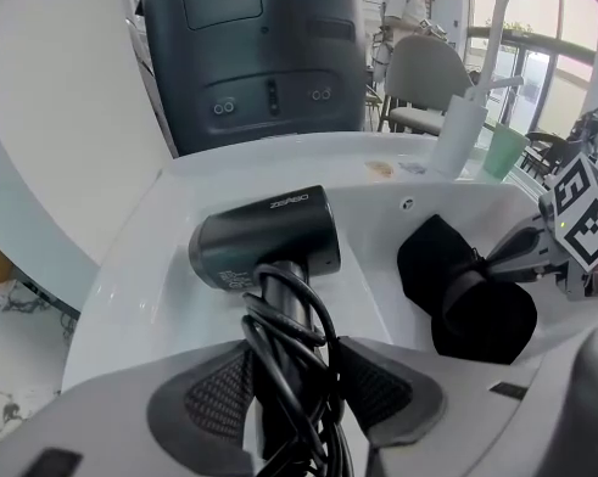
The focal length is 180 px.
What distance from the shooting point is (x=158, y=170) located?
0.23 meters

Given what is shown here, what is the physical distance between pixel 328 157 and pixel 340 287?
18.6 cm

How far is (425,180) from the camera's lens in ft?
0.73

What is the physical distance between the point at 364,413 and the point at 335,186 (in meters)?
0.21

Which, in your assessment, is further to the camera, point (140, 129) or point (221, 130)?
point (221, 130)

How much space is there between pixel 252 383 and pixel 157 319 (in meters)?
0.12

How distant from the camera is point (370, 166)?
0.799 feet

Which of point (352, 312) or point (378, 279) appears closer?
point (352, 312)

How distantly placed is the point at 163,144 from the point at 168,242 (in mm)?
205

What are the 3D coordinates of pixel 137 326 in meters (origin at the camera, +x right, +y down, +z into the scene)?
(-0.137, 0.074, 0.114)

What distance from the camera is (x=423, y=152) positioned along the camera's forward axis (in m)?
0.26

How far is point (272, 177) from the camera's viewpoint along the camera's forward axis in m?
0.23

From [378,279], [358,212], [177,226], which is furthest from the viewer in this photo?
[378,279]

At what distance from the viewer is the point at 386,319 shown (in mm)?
234

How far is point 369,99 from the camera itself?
3.051 ft

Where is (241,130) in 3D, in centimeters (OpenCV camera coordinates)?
(-14.0, -27.0, 41.3)

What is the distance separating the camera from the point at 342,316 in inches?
5.91

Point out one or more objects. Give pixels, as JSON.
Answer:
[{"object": "dark grey machine", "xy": [252, 33]}]
